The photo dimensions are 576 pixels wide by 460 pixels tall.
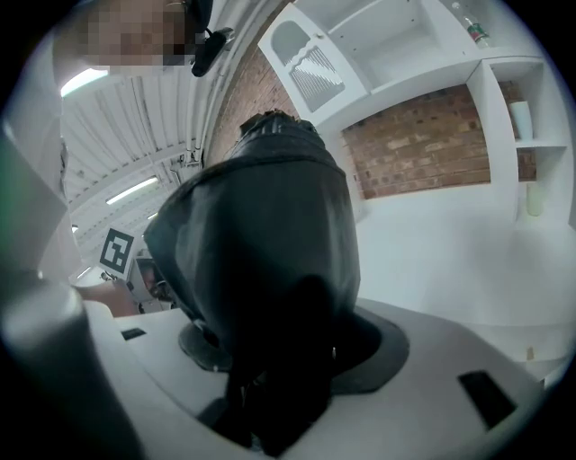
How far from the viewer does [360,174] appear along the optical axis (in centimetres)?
73.7

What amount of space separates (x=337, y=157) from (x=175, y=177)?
3803 mm

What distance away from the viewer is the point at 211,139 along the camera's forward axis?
6.362 ft

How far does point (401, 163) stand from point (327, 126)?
42.3 cm

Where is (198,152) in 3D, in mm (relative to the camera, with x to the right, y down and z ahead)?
(-1767, -1496, 2048)

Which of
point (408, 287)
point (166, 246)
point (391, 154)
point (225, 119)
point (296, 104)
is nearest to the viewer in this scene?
point (166, 246)

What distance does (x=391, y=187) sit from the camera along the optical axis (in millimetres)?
638

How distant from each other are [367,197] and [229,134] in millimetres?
1814

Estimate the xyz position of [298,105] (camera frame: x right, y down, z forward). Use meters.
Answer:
(0.025, -0.547, 0.464)

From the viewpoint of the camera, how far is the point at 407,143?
0.474 m

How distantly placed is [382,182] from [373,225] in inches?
11.94

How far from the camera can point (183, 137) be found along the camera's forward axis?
1.765 metres

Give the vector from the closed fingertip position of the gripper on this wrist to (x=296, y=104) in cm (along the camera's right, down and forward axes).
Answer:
(2.5, -60.8, 36.0)

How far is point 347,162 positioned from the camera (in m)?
0.748

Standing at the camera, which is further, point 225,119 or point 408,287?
point 225,119

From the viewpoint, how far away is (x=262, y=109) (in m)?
0.948

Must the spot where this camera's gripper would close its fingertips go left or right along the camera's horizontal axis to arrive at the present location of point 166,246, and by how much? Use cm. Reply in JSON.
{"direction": "left", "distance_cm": 5.3}

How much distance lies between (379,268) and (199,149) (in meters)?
3.010

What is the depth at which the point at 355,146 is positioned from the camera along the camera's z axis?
0.669 metres

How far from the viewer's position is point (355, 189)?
74.3 centimetres

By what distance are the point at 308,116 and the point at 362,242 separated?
0.564m

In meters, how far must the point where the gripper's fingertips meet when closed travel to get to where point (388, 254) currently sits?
0.404

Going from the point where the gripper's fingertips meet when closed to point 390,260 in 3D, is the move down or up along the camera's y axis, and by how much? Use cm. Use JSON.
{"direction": "down", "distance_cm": 3.3}

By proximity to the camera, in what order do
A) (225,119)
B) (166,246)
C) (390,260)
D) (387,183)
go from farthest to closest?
(225,119) > (387,183) > (390,260) > (166,246)

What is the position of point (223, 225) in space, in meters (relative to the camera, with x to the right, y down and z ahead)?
(-0.028, -0.002, 0.051)

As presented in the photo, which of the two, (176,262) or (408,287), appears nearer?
(176,262)

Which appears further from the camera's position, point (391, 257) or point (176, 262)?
point (391, 257)
